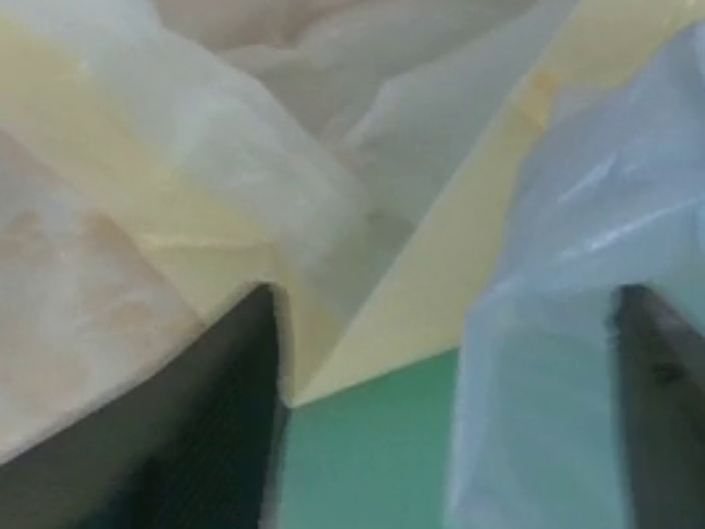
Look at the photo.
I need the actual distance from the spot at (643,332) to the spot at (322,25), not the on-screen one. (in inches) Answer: 7.3in
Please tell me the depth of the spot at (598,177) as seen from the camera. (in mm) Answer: 188mm
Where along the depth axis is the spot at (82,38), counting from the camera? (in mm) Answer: 201mm
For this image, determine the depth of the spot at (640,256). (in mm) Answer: 187mm
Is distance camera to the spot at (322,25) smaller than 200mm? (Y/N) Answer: N
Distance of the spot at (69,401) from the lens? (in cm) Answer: 27.7cm
